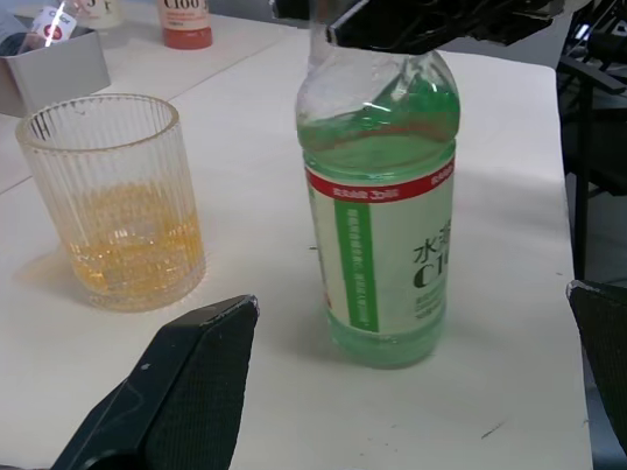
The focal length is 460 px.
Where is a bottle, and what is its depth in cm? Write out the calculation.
Position in the image: (181, 1)
Opposite edges: (160, 17), (207, 11)
Span in pixels = √((207 − 160)² + (17 − 11)²) = 47 px
True span ≈ 5.7 cm
Depth = focal length × true span ÷ span in pixels = 460 × 5.7 ÷ 47 = 55.8 cm
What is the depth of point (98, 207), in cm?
20.1
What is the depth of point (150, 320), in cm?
24.2
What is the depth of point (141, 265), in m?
0.226
